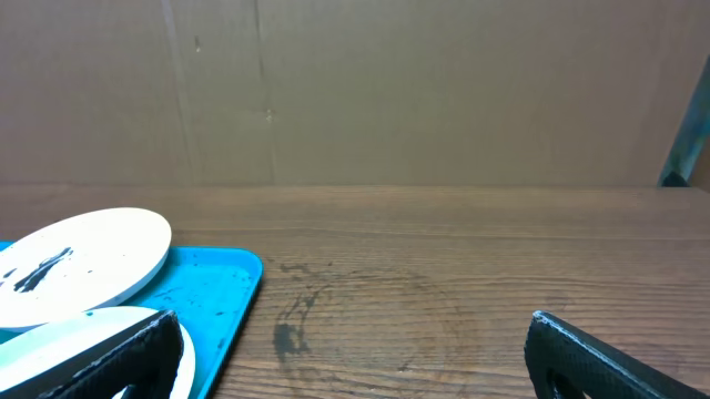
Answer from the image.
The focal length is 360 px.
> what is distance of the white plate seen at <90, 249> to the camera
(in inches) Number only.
16.8
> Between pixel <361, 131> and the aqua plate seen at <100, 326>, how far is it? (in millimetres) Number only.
429
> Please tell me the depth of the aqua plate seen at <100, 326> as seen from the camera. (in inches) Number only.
12.4
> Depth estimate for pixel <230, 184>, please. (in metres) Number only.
0.648
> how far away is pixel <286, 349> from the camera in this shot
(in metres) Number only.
0.315
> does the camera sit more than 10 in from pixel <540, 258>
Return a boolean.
True
